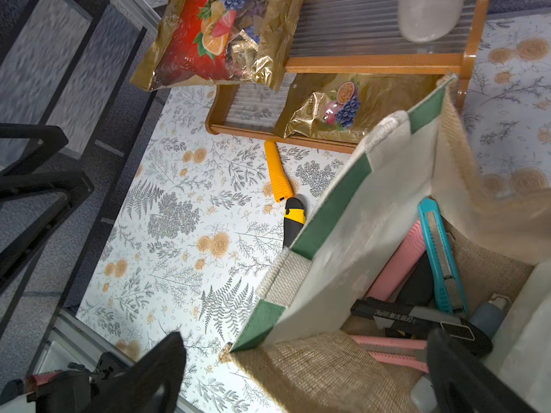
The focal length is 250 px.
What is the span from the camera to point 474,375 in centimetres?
6.8

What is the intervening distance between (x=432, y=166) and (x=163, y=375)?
11.29 inches

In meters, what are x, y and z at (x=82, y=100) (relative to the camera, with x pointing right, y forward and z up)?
(-0.454, 0.654, 0.236)

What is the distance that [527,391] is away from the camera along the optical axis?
153 millimetres

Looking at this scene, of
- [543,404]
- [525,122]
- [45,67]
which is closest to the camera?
[543,404]

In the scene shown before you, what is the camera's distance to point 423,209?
312 millimetres

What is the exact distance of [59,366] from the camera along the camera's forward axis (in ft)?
2.05

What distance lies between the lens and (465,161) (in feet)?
0.52

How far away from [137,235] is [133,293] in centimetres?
12.1

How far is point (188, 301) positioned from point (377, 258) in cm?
36.7

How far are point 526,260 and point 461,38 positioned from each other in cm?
24.5

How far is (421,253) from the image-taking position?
0.33 m

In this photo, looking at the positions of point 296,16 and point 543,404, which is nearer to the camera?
point 543,404

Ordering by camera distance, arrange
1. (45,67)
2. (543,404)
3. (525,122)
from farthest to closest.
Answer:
(45,67)
(525,122)
(543,404)

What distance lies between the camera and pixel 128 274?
1.992 ft

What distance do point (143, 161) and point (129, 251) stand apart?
0.734 ft

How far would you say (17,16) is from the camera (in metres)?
0.55

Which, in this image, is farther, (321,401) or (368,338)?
(368,338)

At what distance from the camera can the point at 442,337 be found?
0.280 feet

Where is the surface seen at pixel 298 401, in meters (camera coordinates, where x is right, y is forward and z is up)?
(0.015, 0.159, -0.112)

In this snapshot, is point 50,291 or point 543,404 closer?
point 543,404

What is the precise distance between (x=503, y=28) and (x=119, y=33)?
0.84 meters

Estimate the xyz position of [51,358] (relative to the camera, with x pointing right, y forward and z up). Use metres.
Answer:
(-0.504, 0.646, -0.320)
